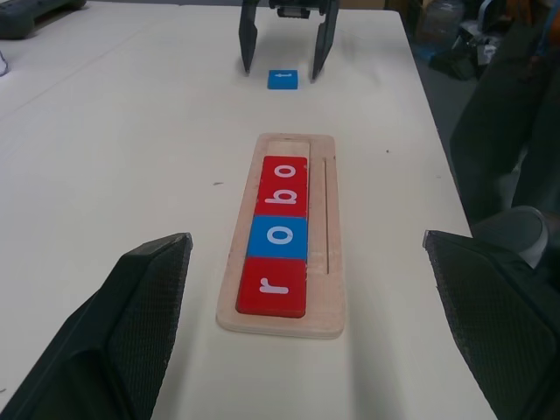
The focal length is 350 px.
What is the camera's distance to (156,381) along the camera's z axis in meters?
0.074

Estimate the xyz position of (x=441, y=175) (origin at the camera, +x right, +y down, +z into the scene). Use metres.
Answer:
(0.122, -0.028, 0.261)

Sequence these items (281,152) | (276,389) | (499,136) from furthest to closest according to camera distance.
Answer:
1. (499,136)
2. (281,152)
3. (276,389)

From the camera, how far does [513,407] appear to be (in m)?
0.066

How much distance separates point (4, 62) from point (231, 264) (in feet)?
1.417

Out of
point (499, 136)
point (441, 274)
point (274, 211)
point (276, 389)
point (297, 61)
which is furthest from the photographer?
point (499, 136)

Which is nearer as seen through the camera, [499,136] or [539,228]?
[539,228]

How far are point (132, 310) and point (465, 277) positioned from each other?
7.4cm

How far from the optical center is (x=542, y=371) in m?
0.060

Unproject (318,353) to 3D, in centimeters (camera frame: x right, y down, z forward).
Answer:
(1.7, 6.4, 15.7)

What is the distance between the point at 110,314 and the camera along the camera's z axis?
0.061m

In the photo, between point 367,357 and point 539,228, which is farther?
point 539,228

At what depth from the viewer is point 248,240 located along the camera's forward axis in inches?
7.90

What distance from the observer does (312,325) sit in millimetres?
161

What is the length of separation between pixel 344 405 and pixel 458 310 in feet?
0.265

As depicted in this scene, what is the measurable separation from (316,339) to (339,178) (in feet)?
0.420

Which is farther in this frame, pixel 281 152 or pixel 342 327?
pixel 281 152

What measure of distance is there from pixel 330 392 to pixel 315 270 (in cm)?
6.0

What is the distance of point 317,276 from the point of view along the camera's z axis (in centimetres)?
18.1

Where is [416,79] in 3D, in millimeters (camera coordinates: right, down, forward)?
(154, -152, 390)

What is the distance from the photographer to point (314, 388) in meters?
0.146

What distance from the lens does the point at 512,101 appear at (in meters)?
0.829

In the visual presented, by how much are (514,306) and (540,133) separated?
0.956 meters
